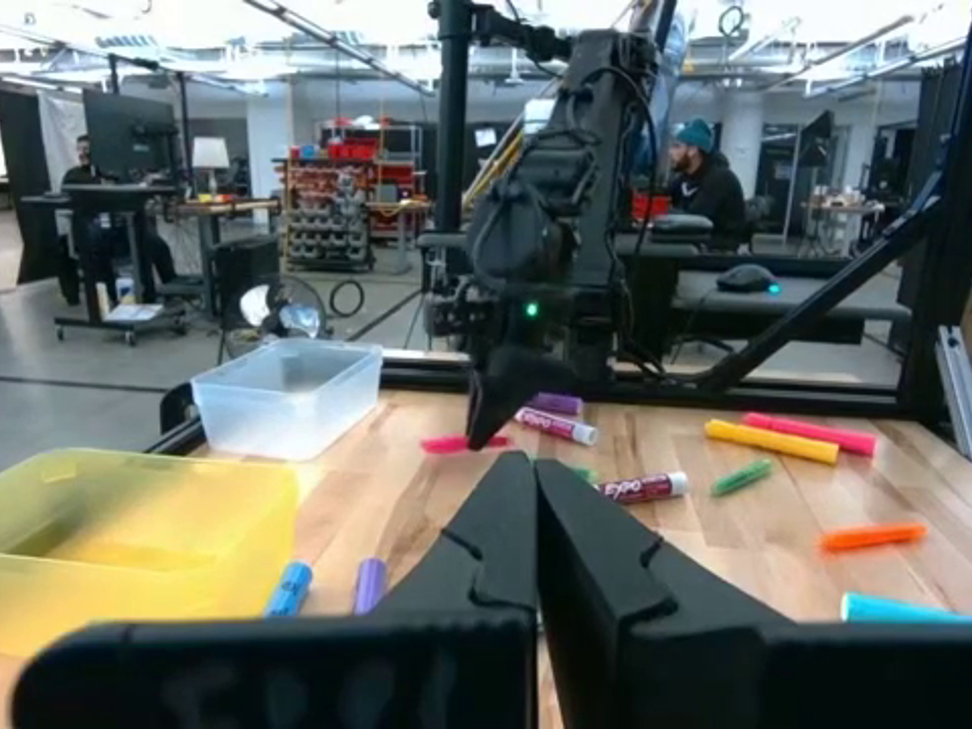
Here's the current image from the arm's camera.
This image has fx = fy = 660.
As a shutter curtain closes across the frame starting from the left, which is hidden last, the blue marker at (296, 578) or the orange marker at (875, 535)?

the orange marker

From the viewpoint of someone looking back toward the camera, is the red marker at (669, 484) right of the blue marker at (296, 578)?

no

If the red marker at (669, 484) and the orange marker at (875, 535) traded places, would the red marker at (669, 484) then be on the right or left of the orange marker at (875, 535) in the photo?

right

